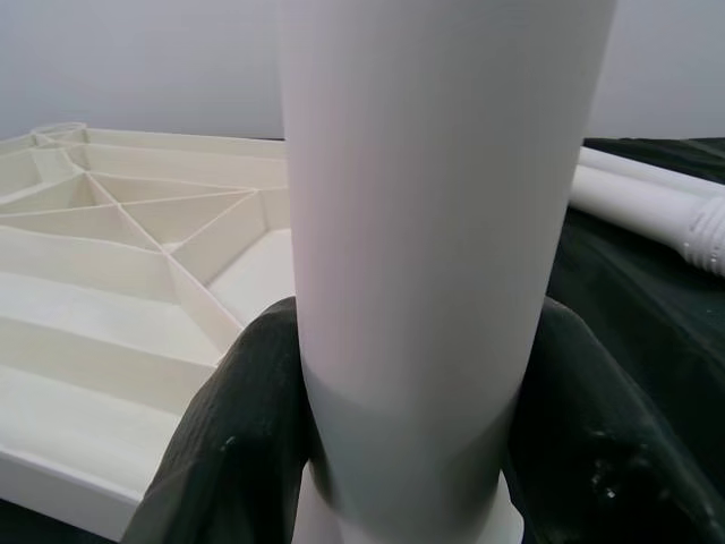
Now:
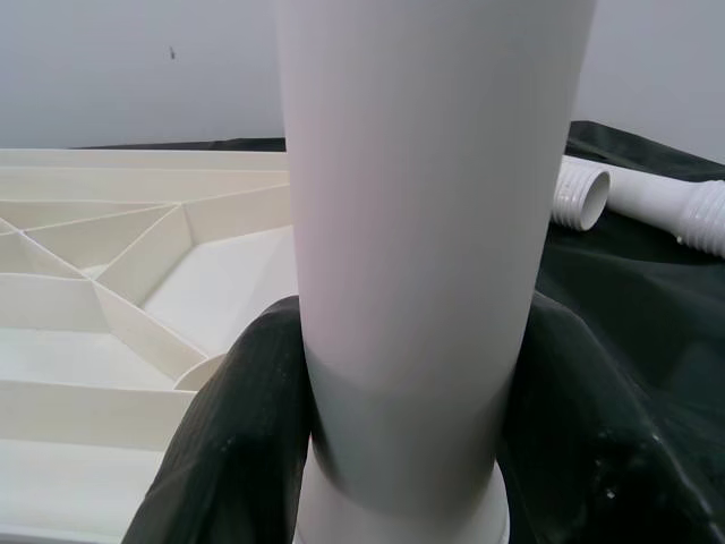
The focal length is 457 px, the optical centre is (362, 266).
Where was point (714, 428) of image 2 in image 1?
out of view
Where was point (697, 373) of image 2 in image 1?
out of view
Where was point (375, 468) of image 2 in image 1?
moved
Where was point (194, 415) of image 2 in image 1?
on the gripper
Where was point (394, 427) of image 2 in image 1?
moved
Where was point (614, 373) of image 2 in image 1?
on the gripper
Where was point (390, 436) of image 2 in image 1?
moved
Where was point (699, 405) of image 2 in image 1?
out of view
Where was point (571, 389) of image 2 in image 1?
on the gripper
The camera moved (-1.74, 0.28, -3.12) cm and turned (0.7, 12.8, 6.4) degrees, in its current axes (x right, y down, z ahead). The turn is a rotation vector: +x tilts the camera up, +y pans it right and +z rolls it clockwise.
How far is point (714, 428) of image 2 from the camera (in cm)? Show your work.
Same point in image 1: out of view, so can't triangulate
Depth by eye ~ 16.8 cm
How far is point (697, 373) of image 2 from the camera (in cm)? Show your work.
Same point in image 1: out of view, so can't triangulate
Depth by eye ~ 19.9 cm
